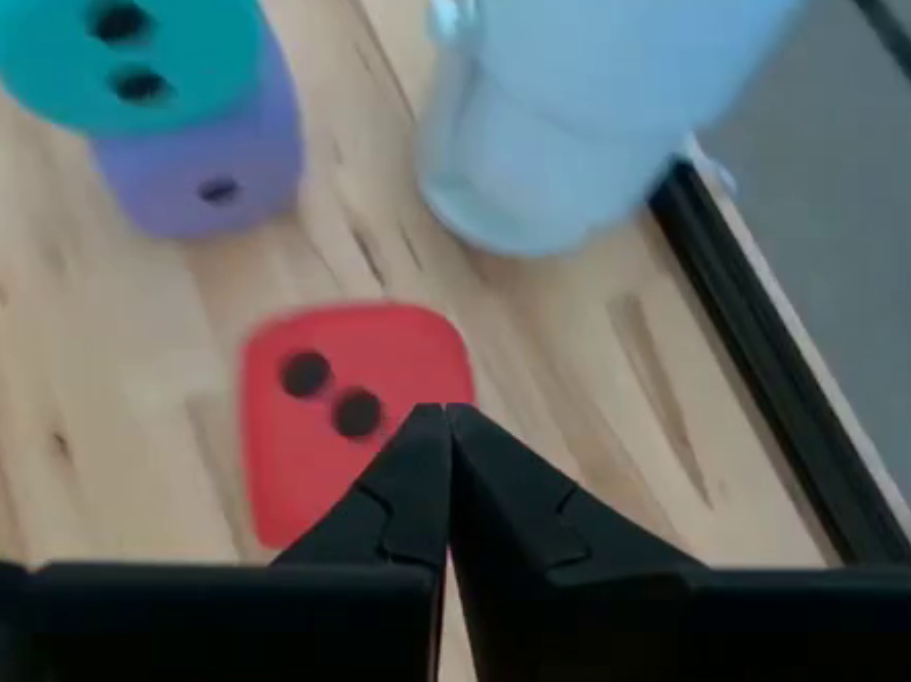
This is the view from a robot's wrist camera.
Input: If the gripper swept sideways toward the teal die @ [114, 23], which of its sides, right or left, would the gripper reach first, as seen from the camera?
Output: right
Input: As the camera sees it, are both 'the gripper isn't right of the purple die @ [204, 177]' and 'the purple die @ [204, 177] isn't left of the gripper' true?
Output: no
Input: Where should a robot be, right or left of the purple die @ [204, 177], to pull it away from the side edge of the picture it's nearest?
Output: right
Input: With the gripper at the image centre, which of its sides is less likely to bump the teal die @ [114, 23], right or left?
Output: right
